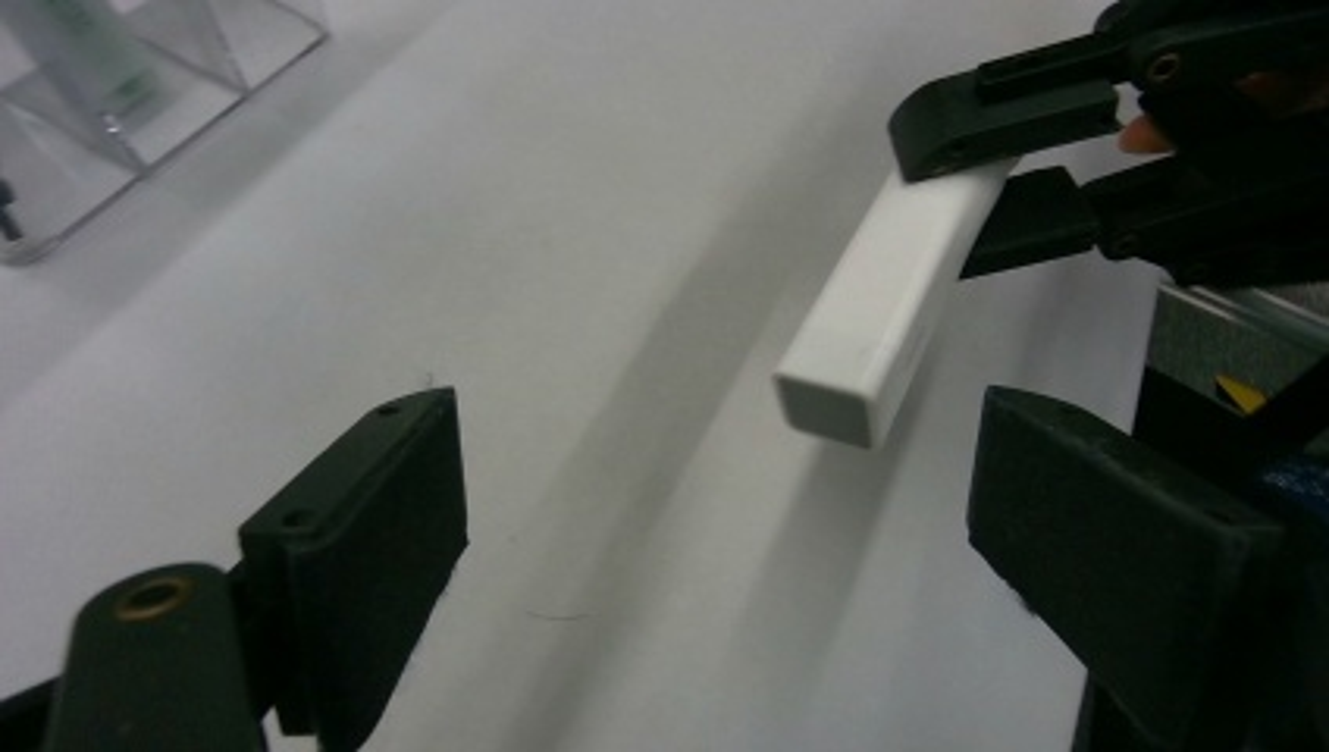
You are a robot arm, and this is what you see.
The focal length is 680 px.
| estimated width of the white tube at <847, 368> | 2.4 cm |
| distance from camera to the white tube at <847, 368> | 12.3 cm |
